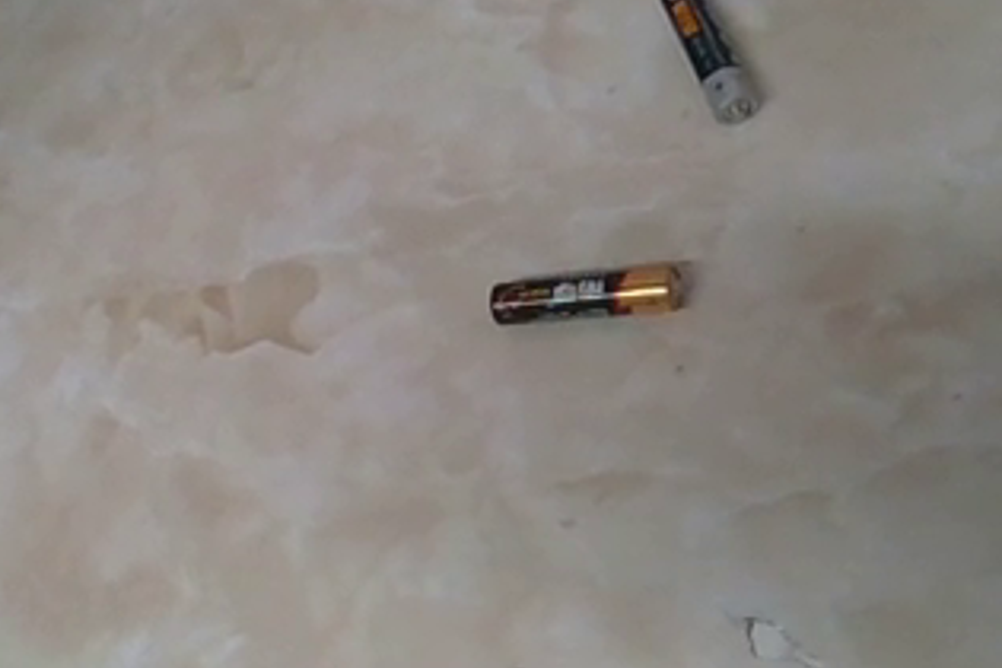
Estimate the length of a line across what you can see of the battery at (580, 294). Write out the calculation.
Actual span ≈ 4.4 cm
Edge pixels: (490, 301), (680, 287)
Span in pixels = √((680 − 490)² + (301 − 287)²) = 191 px
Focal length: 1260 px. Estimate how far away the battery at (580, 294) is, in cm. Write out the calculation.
Distance = focal length × actual span ÷ span in pixels = 1260 × 4.4 ÷ 191 = 29.0 cm
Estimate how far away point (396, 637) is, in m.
0.282
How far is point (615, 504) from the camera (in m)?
0.267
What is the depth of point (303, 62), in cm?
36.6
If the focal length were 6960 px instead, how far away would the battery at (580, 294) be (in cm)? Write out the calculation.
Distance = focal length × actual span ÷ span in pixels = 6960 × 4.4 ÷ 191 = 160.3 cm
